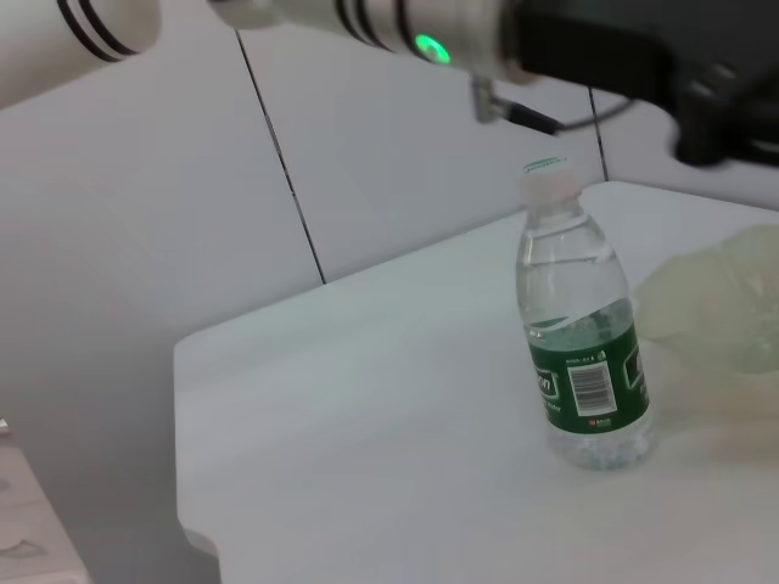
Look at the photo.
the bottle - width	0.057 metres.
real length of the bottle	0.180 metres.
